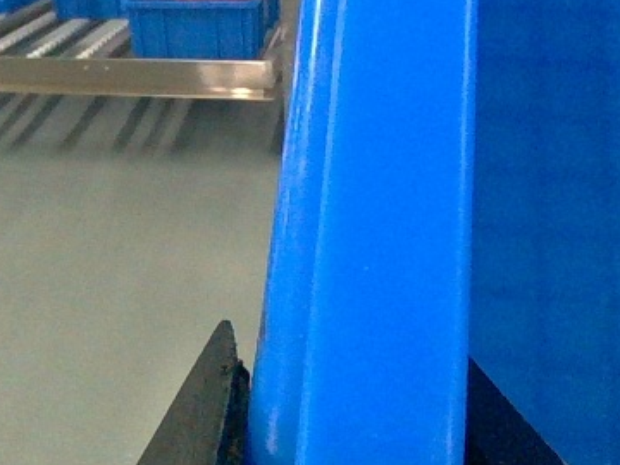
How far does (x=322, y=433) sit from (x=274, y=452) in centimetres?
1.2

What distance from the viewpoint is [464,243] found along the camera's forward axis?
0.230 feet

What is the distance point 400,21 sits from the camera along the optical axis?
0.07m

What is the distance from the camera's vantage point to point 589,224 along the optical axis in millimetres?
235

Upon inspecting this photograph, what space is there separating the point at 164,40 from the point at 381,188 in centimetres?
182.2

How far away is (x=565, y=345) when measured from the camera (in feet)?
0.74

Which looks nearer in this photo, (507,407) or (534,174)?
(507,407)

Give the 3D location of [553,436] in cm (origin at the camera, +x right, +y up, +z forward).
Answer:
(7.2, -6.0, 21.4)

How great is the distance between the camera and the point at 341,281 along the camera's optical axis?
0.228 feet

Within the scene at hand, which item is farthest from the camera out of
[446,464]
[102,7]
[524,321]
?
[102,7]

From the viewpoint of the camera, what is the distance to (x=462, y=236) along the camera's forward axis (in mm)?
70

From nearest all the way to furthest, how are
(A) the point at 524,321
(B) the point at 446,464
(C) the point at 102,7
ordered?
1. (B) the point at 446,464
2. (A) the point at 524,321
3. (C) the point at 102,7

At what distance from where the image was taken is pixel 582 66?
24.9cm

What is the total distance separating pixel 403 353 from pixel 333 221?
15mm

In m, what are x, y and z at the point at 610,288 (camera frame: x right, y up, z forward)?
(0.097, -0.018, 0.232)

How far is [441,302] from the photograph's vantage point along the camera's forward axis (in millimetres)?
68

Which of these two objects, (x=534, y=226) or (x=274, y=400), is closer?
(x=274, y=400)

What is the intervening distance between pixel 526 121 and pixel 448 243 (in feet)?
0.62

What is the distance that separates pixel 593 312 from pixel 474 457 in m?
0.17

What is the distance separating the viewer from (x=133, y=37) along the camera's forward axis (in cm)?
177.7

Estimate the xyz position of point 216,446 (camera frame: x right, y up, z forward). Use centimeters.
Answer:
(-1.1, -2.5, 8.2)

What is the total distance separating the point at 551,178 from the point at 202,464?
0.19 m
